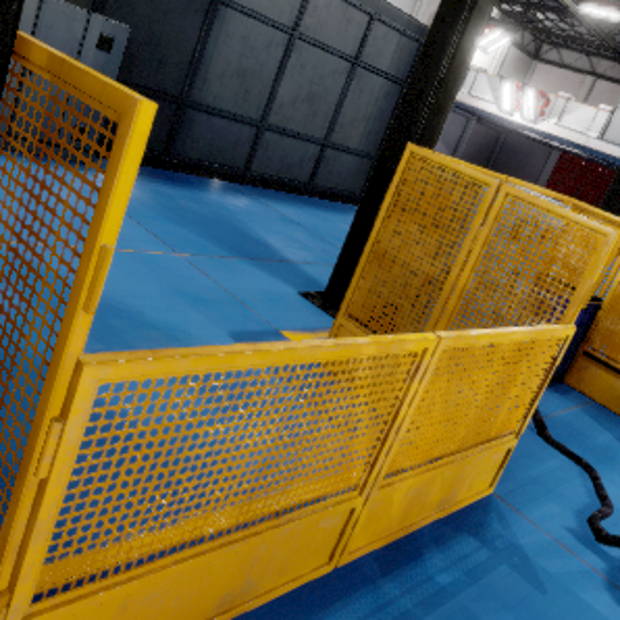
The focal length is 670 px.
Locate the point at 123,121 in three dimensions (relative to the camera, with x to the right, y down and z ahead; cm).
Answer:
(-48, -49, 170)

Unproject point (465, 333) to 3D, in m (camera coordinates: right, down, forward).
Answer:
(0.85, 0.12, 3.62)

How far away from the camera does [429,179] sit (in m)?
5.71

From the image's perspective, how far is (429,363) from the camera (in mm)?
3458

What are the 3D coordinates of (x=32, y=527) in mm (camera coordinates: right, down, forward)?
(-843, 653, 2084)

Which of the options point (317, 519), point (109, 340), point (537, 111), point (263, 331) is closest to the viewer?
point (317, 519)

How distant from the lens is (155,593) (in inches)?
109

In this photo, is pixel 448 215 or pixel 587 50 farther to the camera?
pixel 587 50

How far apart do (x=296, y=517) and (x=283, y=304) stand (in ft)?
14.9

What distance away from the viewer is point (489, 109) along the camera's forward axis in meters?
26.4

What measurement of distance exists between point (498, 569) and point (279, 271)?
5.19 metres

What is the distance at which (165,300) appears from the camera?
21.4ft

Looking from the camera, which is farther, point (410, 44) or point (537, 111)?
point (537, 111)

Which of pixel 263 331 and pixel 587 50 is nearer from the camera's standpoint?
pixel 263 331

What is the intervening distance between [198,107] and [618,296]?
7800mm

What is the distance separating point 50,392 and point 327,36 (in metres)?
12.9

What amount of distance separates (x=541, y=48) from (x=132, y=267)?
36.8 meters

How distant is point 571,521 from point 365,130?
38.6 ft

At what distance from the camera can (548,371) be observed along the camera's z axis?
4986mm

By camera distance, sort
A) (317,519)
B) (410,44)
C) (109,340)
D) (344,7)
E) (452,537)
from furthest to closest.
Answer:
(410,44), (344,7), (109,340), (452,537), (317,519)

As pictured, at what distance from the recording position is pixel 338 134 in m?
15.0

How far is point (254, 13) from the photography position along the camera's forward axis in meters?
11.8

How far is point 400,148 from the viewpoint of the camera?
748 centimetres
